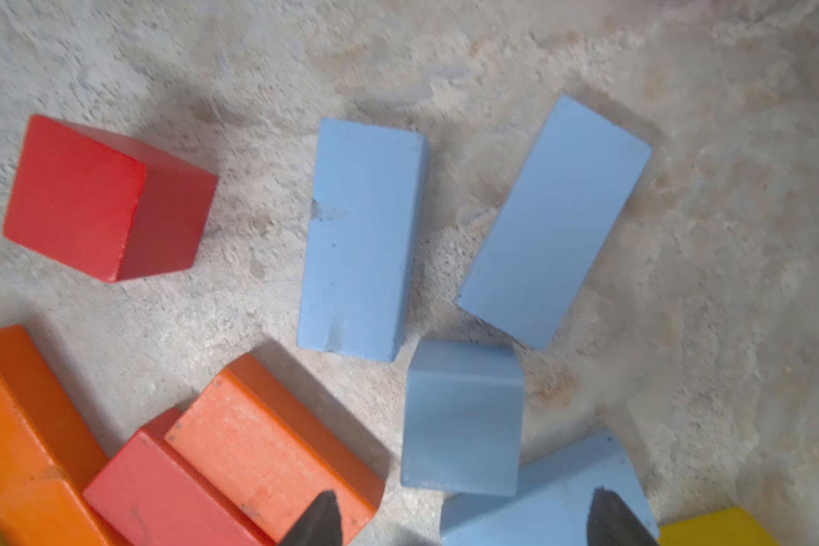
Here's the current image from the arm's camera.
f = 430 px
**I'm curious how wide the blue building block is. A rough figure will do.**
30 millimeters

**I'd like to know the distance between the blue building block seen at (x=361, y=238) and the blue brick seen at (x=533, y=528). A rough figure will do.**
96 millimeters

